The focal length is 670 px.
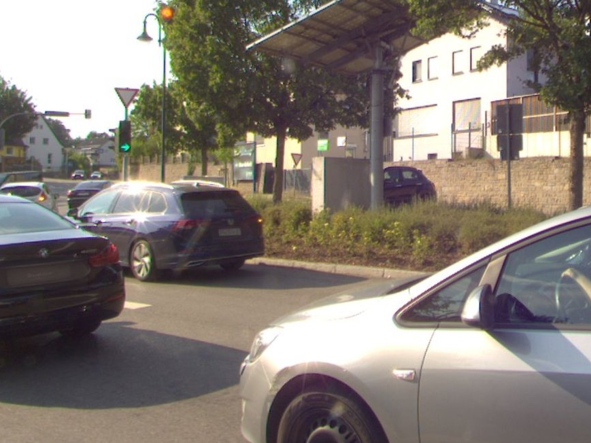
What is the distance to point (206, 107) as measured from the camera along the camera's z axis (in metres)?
17.2

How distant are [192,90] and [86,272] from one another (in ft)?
37.8

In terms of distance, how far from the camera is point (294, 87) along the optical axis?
59.7 ft

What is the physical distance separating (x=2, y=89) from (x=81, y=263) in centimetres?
5791

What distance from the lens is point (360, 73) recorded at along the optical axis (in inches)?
671

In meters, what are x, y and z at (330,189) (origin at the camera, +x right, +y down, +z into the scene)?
(0.80, -0.70, 15.07)

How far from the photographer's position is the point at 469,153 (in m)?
32.5

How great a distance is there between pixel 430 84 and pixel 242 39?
24.9 meters

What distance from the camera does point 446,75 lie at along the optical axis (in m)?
38.7

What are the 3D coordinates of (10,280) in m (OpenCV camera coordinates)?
(-2.19, 0.43, 5.93)

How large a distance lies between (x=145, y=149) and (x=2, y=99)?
21.1 meters

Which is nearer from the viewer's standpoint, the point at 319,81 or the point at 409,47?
the point at 409,47

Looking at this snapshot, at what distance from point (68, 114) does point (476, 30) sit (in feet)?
164

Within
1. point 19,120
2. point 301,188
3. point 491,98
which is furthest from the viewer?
point 19,120

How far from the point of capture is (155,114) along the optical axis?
3018 centimetres

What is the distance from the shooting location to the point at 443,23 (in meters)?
10.2

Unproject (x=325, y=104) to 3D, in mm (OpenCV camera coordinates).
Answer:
(898, -3308, 19680)

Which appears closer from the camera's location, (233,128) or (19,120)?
(233,128)

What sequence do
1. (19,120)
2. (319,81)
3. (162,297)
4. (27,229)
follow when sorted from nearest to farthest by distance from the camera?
1. (27,229)
2. (162,297)
3. (319,81)
4. (19,120)

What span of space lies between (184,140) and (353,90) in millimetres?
14033

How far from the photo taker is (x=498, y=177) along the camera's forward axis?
1141 inches

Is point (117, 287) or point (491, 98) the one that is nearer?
point (117, 287)

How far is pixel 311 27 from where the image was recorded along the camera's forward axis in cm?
1374
